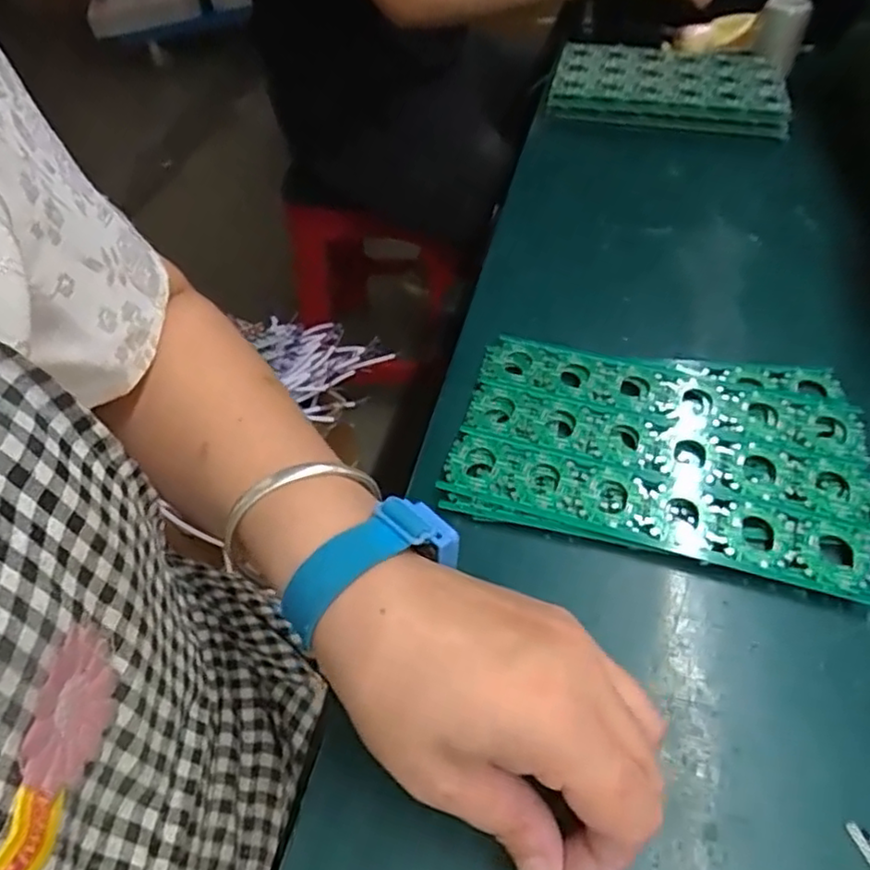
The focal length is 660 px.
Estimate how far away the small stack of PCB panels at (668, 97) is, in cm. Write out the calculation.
Edge pixels: (551, 80), (791, 102)
Physical size ≈ 23.1 cm
Apparent size = √((791 - 551)² + (102 - 80)²) = 241 px
Distance = focal length · physical size / apparent size = 660 · 23.1 / 241 = 63.3 cm
